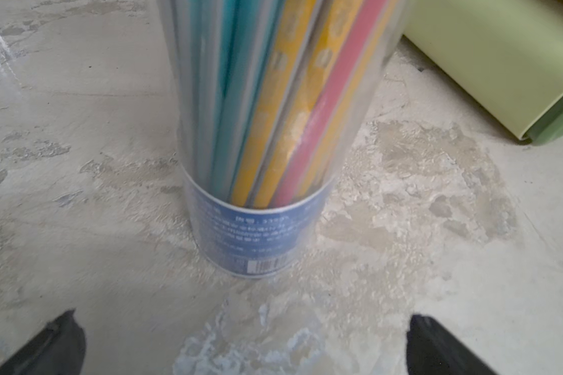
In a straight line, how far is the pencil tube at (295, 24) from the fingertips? approximately 0.078m
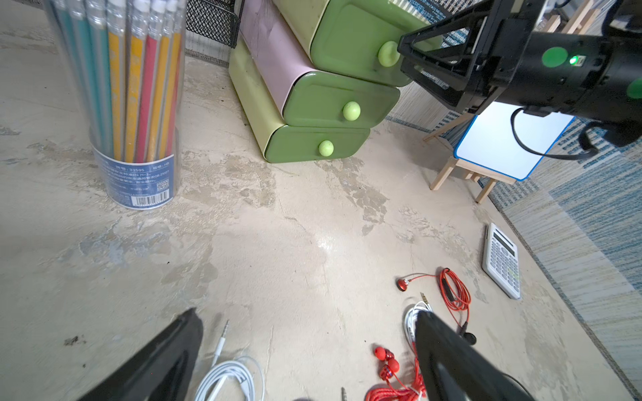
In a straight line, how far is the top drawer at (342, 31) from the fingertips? approximately 0.241m
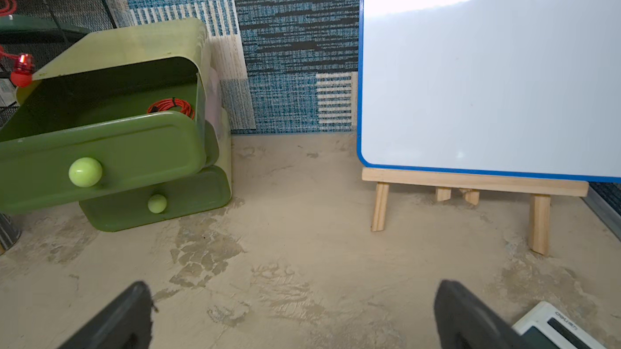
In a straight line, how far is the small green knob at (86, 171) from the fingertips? approximately 0.245m
